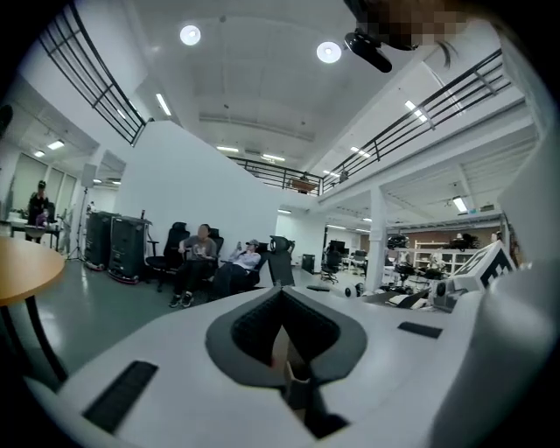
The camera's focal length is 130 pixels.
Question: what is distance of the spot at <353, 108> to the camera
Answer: 296.9 centimeters

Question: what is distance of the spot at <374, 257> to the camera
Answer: 215.0 centimeters

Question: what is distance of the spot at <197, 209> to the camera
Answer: 230.7 centimeters

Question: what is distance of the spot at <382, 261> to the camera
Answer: 210.4 centimeters

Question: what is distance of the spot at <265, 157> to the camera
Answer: 699.4 centimeters

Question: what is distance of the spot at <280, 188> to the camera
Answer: 449.1 centimeters

